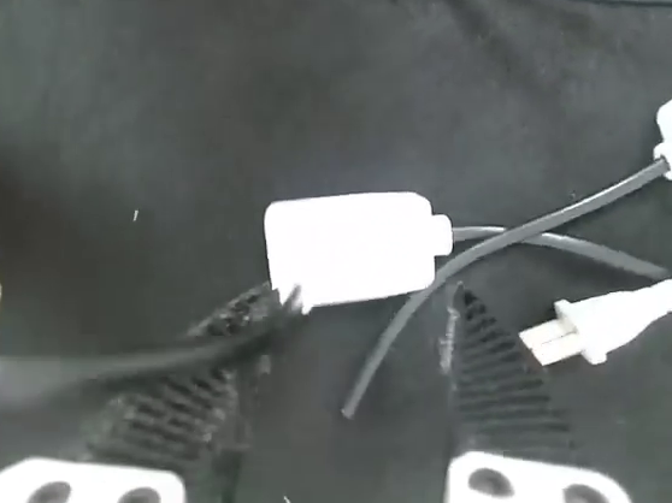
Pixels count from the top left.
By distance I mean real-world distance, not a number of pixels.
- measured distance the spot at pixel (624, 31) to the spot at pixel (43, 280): 20.1 centimetres
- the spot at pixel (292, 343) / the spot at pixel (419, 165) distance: 7.2 centimetres
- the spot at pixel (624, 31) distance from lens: 17.3 centimetres
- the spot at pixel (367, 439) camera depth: 19.3 centimetres
